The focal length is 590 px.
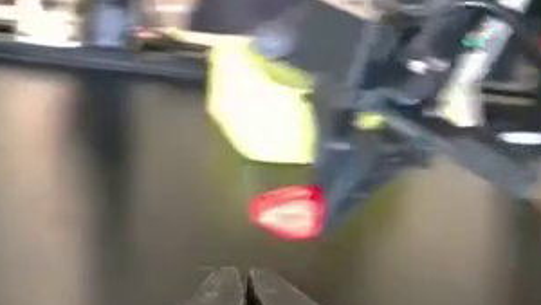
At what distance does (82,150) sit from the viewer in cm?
41.2

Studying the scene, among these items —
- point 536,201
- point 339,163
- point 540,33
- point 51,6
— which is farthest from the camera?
point 51,6

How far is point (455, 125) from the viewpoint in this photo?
30.0 cm

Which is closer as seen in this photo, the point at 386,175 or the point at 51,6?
the point at 386,175

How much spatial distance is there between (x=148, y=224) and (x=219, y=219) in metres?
0.05

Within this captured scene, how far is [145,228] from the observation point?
34.8cm

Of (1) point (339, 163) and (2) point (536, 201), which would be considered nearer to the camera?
(1) point (339, 163)

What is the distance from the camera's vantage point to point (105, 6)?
55.4 cm

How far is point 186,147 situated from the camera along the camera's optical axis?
1.515 feet

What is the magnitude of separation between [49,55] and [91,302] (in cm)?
33.8

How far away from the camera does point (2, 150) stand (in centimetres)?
38.3

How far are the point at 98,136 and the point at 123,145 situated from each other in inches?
0.83

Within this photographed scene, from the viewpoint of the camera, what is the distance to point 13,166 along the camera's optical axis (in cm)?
36.8

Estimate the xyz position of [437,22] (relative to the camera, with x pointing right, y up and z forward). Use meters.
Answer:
(0.080, 0.063, 0.303)

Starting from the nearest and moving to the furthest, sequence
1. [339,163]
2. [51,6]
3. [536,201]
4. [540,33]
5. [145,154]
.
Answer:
[540,33] < [339,163] < [145,154] < [536,201] < [51,6]

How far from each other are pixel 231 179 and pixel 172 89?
16.6 cm

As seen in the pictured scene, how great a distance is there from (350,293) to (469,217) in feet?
0.58

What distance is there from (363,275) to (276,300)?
0.29 meters

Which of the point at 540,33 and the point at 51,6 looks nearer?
the point at 540,33

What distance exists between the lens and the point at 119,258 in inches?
12.46

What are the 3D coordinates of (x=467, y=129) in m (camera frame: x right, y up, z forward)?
(0.093, 0.010, 0.296)

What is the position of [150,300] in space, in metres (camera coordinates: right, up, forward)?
(-0.062, -0.077, 0.293)

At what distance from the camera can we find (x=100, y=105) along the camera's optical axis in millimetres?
489
